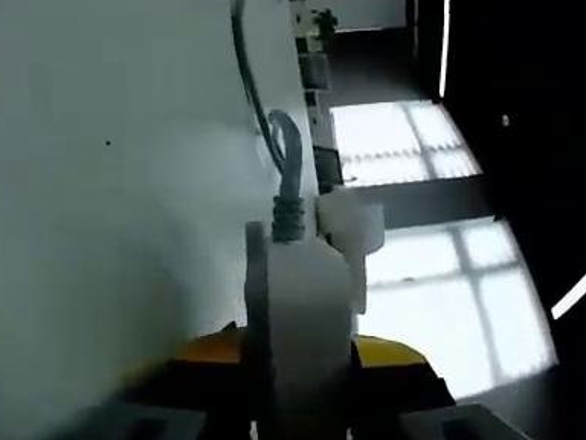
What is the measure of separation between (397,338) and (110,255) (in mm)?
2740

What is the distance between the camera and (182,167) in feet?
0.34

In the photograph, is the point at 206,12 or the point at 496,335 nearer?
the point at 206,12

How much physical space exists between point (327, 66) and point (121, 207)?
326.8 cm

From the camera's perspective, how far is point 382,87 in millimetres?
4608

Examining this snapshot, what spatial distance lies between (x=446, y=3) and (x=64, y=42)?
4227mm

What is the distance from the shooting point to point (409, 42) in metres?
4.85

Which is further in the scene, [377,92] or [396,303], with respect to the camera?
[377,92]

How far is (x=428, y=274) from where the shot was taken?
2725 mm

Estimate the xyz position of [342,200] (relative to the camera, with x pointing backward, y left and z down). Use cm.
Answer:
(-110.4, -17.2, -6.5)

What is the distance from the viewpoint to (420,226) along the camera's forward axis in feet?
9.91

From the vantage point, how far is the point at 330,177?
9.498 feet

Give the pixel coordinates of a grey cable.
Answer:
[246,63]

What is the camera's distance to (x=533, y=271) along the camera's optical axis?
7.989 feet

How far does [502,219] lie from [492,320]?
3.703 feet

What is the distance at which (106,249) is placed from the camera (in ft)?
0.20

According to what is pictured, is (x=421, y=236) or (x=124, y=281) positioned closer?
(x=124, y=281)

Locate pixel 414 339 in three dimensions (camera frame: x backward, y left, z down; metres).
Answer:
(-2.410, -0.997, 1.018)
